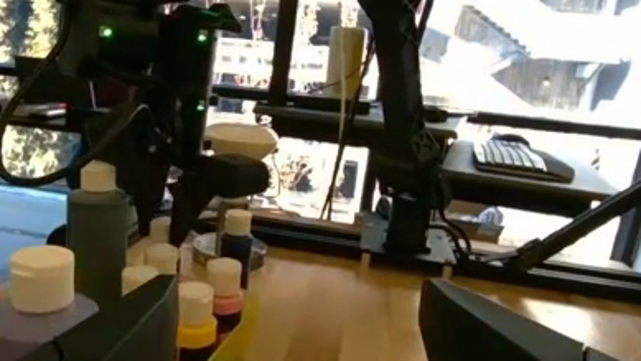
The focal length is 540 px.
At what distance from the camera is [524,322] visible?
88 millimetres

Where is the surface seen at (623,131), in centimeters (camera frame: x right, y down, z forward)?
(175.8, -28.4, 339.4)

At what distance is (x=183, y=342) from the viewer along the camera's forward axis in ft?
1.126

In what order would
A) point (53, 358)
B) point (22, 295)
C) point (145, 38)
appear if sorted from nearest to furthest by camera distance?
point (53, 358), point (22, 295), point (145, 38)

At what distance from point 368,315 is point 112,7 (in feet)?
1.306

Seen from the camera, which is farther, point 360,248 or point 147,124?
point 360,248

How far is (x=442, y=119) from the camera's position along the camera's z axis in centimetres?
133.6

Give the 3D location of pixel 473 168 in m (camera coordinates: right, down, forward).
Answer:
(0.318, -0.023, 1.182)

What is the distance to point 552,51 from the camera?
3360mm

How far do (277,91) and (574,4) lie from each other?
8.709 feet

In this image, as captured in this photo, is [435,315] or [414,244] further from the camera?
[414,244]

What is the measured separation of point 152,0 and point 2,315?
281mm

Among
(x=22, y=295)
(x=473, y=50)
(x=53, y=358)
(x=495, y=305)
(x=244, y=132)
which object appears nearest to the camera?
(x=53, y=358)

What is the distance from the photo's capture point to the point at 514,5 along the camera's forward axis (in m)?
3.331

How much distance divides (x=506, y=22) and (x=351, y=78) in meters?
2.334

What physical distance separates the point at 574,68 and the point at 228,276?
11.217 ft

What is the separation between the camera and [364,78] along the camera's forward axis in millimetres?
1373

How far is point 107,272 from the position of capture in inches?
16.07

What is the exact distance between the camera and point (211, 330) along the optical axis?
0.358 metres

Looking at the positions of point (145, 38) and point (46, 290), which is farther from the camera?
point (145, 38)

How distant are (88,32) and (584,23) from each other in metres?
3.464

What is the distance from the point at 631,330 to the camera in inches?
25.53

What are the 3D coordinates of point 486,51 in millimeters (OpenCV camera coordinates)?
(980, -767, 3396)
